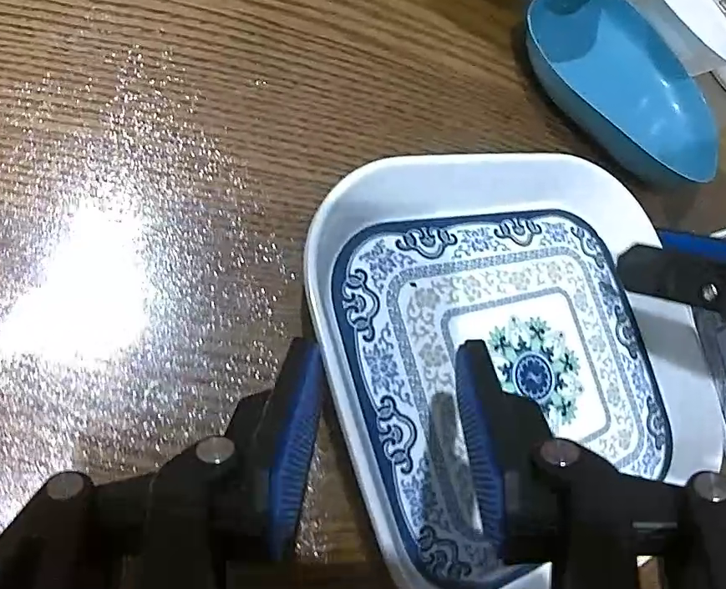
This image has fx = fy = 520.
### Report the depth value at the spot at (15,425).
About 108 mm.

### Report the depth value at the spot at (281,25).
About 177 mm.

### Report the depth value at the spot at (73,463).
About 111 mm.

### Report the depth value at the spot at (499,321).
About 163 mm.

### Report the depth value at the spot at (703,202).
About 249 mm.

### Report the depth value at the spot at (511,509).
About 76 mm.

